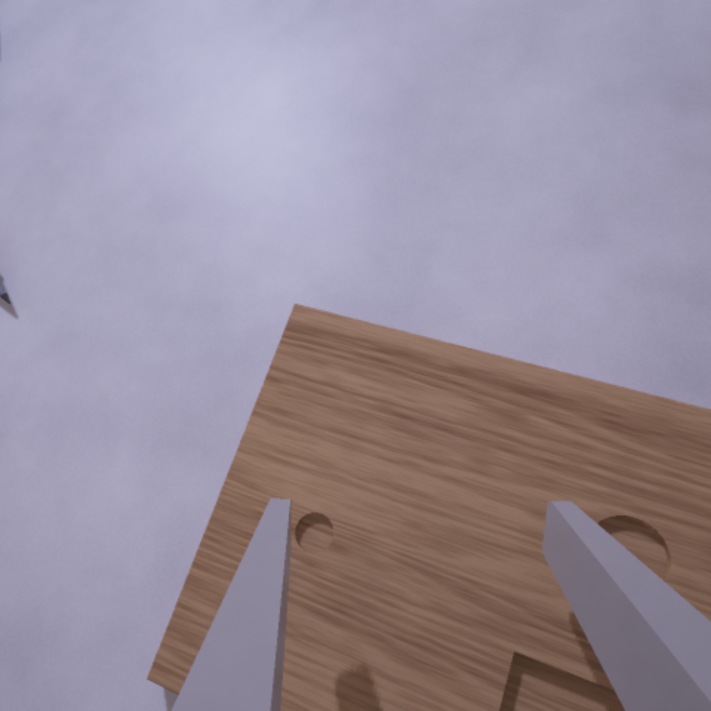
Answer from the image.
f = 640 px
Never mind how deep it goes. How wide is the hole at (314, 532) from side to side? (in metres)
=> 0.012
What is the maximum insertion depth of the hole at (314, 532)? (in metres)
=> 0.003
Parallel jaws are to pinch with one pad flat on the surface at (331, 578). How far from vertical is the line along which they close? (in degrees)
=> 0
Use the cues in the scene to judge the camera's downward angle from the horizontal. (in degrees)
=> 68
